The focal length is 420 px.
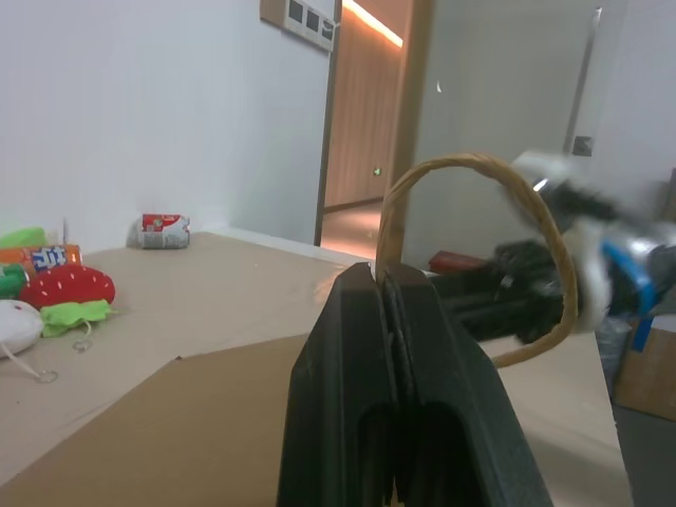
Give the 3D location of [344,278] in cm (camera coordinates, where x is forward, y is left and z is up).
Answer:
(8.4, -0.1, -0.5)

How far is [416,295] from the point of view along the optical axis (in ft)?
0.24

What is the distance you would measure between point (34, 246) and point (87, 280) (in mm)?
133

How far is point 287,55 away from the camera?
3.442 feet

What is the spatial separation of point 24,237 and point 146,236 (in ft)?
0.68

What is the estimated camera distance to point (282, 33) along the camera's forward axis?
1015 mm

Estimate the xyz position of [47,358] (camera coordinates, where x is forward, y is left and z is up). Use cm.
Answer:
(39.2, 28.1, -10.2)

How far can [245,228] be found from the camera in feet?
3.45

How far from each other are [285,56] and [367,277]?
1091 mm

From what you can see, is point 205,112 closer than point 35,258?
No

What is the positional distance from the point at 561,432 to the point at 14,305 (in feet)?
1.73

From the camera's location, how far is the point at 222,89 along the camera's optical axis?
2.900 feet

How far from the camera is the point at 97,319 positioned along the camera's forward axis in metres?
0.45

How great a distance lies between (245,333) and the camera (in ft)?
1.59

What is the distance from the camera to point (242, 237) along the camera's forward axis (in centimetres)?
91.9

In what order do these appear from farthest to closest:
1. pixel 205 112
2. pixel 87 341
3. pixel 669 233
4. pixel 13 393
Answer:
1. pixel 205 112
2. pixel 87 341
3. pixel 13 393
4. pixel 669 233

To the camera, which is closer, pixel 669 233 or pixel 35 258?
pixel 669 233

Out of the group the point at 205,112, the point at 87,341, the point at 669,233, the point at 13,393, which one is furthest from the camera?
the point at 205,112

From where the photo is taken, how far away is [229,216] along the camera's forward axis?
3.242ft

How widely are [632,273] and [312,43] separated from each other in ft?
3.63

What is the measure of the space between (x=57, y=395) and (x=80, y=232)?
1.363ft

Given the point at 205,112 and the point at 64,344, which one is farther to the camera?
the point at 205,112

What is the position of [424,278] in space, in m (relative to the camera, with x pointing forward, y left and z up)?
(0.080, -0.016, -0.005)
